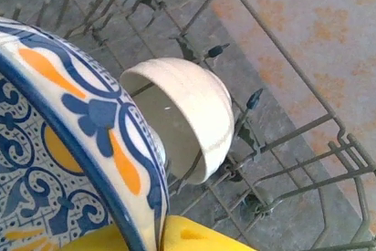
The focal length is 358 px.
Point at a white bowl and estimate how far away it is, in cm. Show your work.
Pixel: (199, 114)
Opposite edges: (158, 58), (218, 167)
Size in pixels = √((218 - 158)² + (167 - 58)²) = 124 px
Real size ≈ 9.9 cm
Distance = focal length · real size / size in pixels = 358 · 9.9 / 124 = 28.6 cm
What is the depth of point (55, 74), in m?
0.070
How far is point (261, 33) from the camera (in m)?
0.572
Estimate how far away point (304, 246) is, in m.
0.418
